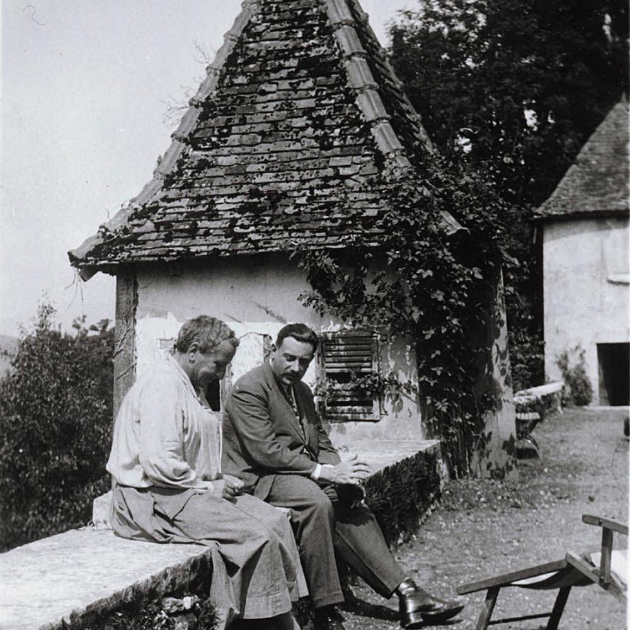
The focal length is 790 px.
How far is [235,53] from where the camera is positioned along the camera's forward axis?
1098 centimetres

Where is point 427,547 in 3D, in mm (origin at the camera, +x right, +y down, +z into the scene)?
(967, 2002, 6836)

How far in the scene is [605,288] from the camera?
2216 cm

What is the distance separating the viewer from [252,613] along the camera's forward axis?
11.9 ft

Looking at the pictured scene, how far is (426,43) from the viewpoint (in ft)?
47.5

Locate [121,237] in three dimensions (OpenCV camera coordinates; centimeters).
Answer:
(-244, -97, 1002)

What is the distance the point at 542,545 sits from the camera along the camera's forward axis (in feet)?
22.7

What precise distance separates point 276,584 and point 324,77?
8057 millimetres

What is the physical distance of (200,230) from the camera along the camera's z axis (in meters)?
9.77

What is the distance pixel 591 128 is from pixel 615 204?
390cm

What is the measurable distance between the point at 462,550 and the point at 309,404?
2386 millimetres

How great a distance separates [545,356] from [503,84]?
9040 mm

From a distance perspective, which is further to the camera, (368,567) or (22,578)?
(368,567)

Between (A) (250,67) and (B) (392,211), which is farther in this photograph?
(A) (250,67)

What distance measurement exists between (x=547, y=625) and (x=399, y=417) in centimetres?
472

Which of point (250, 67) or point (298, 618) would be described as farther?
point (250, 67)

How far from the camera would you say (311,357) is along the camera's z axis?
16.4ft

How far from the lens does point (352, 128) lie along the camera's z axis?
32.6ft

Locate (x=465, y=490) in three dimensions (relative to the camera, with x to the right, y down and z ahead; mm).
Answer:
(1663, 1942, 8797)

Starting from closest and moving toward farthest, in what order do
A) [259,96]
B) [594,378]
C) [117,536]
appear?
[117,536], [259,96], [594,378]

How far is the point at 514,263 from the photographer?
9742 mm

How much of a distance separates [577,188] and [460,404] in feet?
41.2

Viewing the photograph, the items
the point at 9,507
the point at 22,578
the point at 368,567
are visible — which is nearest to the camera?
the point at 22,578
